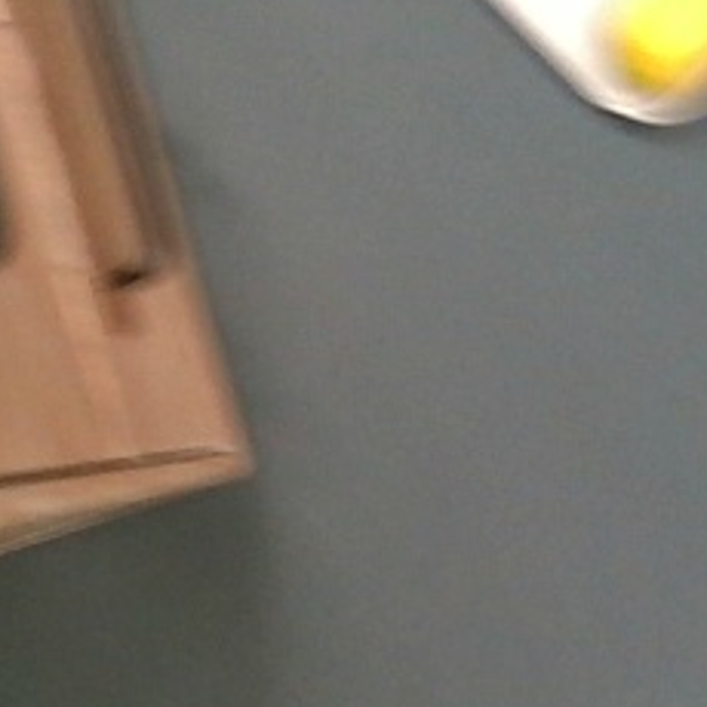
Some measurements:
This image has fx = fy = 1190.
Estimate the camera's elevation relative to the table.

0.66 meters.

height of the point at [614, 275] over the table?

0.00 meters.

